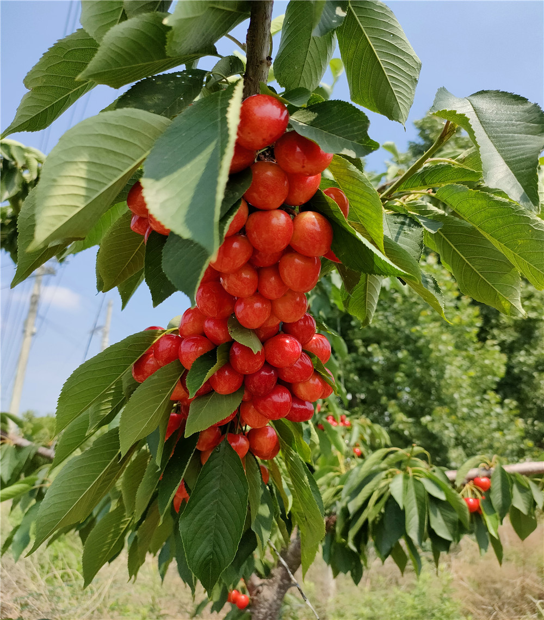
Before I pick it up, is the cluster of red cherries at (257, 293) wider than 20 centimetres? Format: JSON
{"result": false}
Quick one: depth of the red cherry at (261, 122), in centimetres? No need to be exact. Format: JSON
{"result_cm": 24}
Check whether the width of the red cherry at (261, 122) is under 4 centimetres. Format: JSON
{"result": true}
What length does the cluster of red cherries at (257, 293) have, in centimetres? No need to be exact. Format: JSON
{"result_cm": 21}
